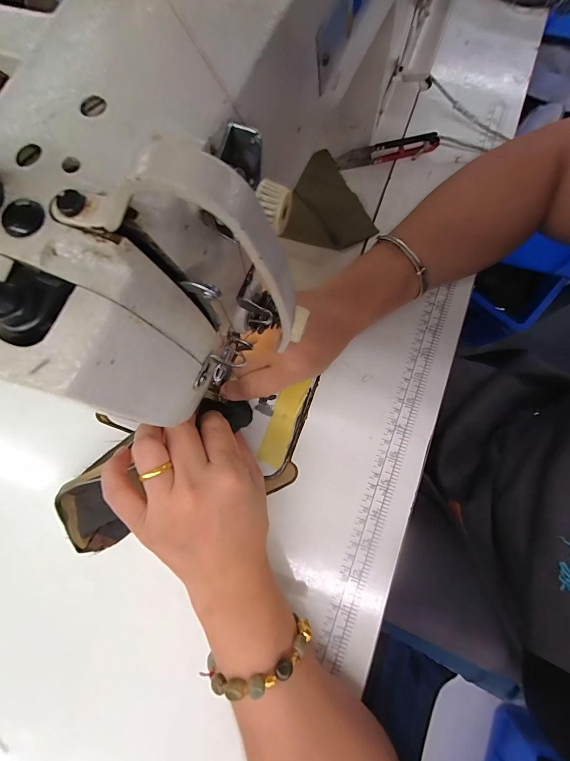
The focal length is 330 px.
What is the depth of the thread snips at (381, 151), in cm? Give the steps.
Edge pixels: (337, 163), (440, 142)
Actual span ~ 11.0 cm
Span in the image = sqrt((440 - 337)**2 + (163 - 142)**2) = 105 px
Distance from the camera = focal length * actual span / span in the image = 330 * 11.0 / 105 = 34.6 cm
